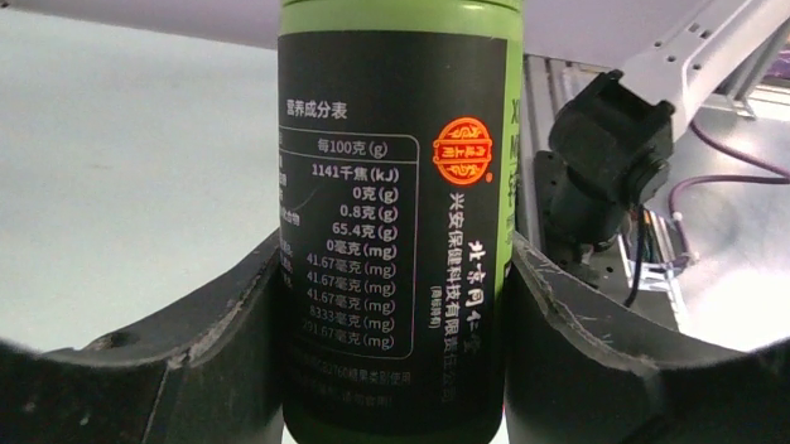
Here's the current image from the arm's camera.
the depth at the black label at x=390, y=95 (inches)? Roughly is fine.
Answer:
4 inches.
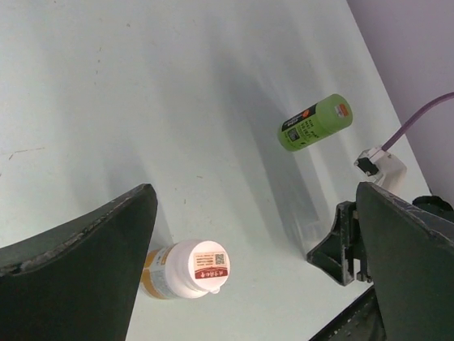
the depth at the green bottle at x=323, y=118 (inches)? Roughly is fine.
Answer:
19 inches.
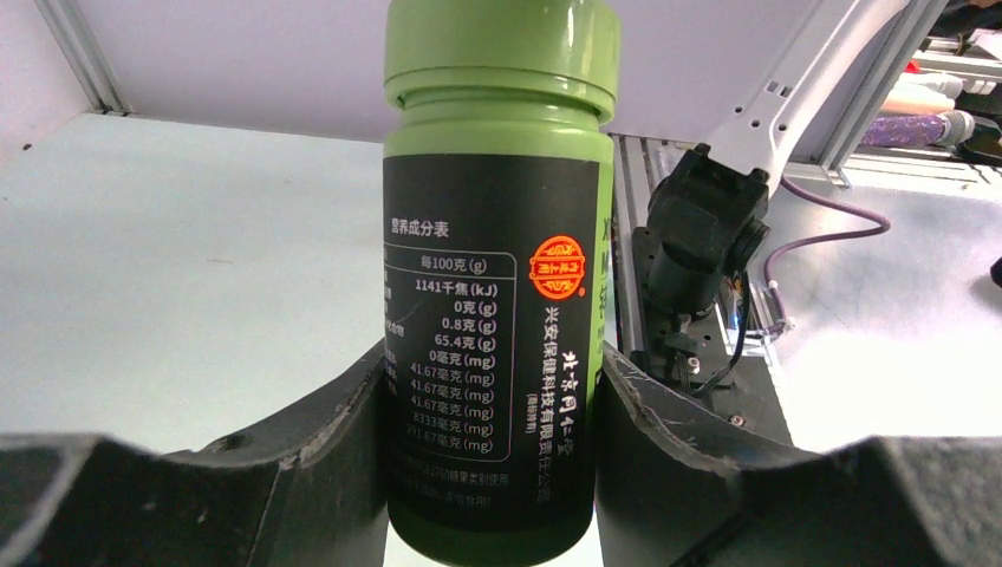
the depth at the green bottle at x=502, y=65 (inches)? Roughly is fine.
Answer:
3 inches.
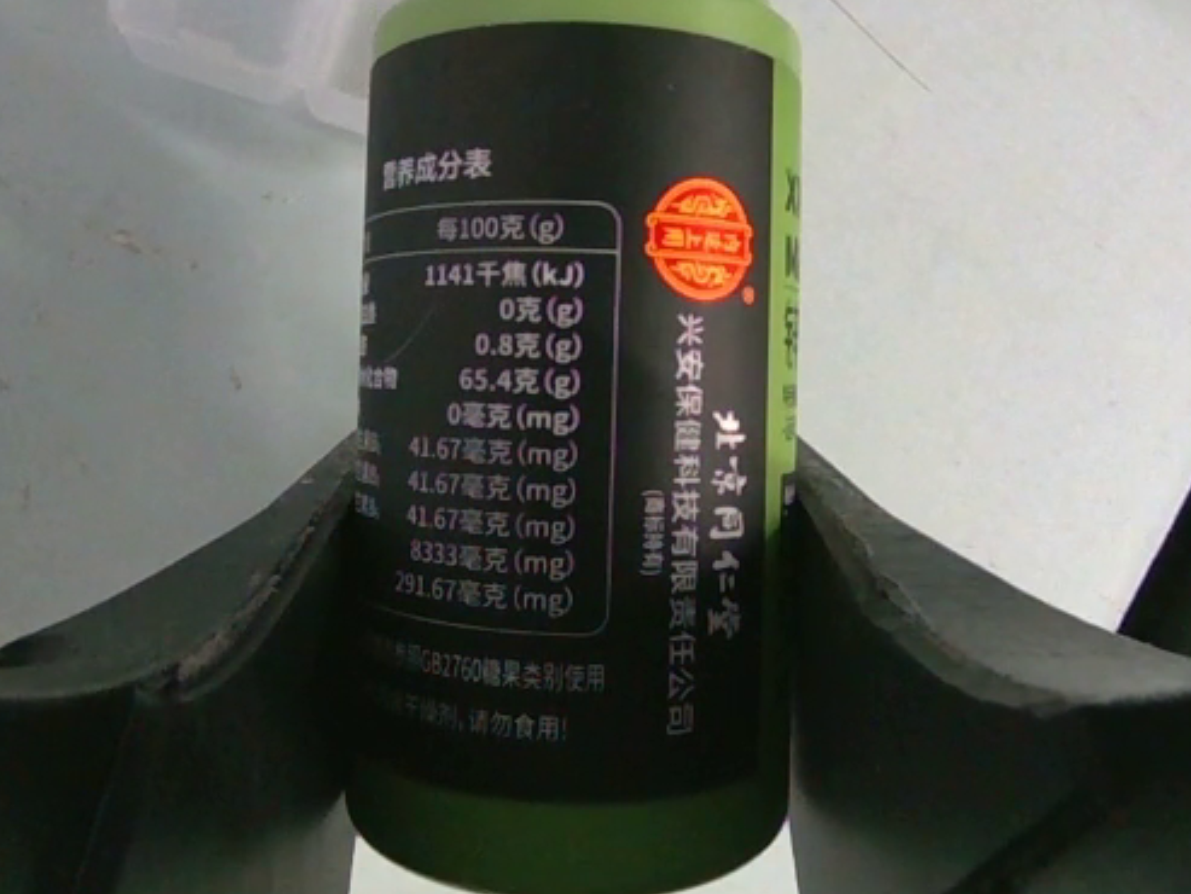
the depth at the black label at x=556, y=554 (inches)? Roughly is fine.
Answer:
4 inches.
